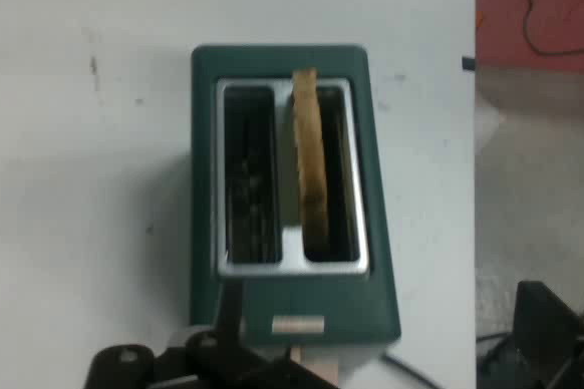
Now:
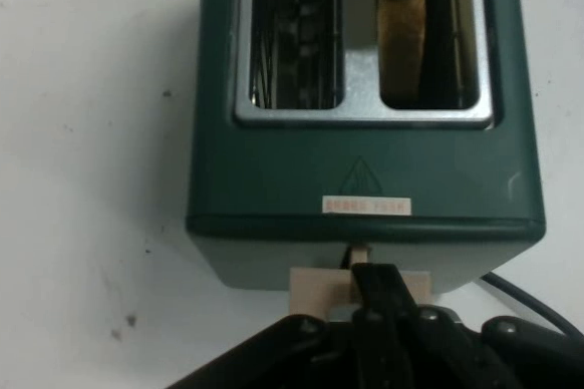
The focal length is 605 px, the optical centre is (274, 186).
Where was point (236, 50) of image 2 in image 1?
[216, 228]
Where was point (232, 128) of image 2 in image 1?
[214, 280]
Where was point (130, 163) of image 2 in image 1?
[123, 283]
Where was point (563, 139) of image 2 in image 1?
[432, 255]
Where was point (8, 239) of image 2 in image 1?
[29, 346]
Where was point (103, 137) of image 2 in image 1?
[101, 263]
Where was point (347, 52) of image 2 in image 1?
[283, 230]
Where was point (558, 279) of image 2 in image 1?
[432, 356]
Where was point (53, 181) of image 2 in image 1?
[63, 299]
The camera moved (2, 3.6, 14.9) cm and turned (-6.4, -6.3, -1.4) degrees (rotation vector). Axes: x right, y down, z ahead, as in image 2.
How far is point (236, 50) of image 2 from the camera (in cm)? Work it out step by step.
Same point in image 1: (216, 228)
Lens distortion: small
With the camera's turn undone = (216, 228) rotated by (6.4, 6.3, 1.4) degrees = (283, 160)
Disparity in y = 160 - 50 = 110 px
Pixels from centre = 160 - 186 = -26 px
Depth = (focal length · move down - pixels from centre · move ahead) / disparity = (605 · 3.6 - (-26) · 14.9) / 110 = (2178 - (-387.4)) / 110 = 2565.4 / 110 = 23.3 cm
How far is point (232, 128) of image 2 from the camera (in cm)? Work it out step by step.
Same point in image 1: (214, 280)
Lens distortion: small
With the camera's turn undone = (214, 280) rotated by (6.4, 6.3, 1.4) degrees = (280, 211)
Disparity in y = 211 - 128 = 83 px
Pixels from centre = 211 - 186 = 25 px
Depth = (focal length · move down - pixels from centre · move ahead) / disparity = (605 · 3.6 - 25 · 14.9) / 83 = (2178 - 372.5) / 83 = 1805.5 / 83 = 21.8 cm
